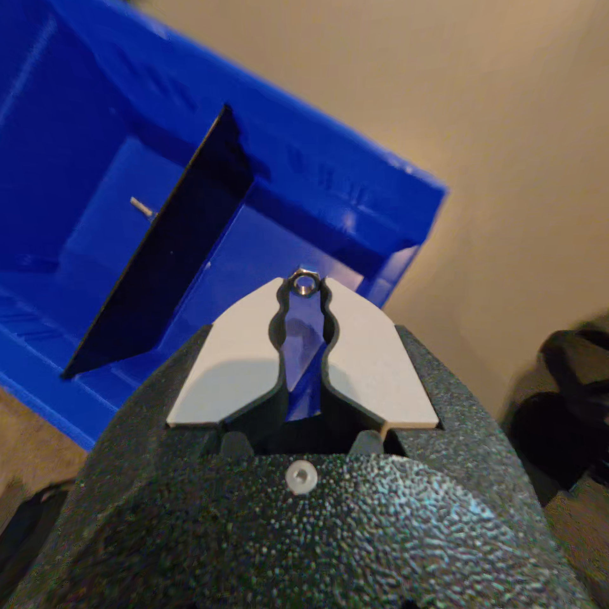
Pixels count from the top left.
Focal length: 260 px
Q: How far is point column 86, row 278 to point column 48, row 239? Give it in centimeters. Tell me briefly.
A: Around 4.3 cm.
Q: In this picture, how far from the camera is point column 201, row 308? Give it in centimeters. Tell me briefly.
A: Maybe 23.8 cm.
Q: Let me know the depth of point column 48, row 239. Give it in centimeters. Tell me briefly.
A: Approximately 23.1 cm.
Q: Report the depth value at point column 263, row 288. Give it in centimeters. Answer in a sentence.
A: It's roughly 11.5 cm from the lens.
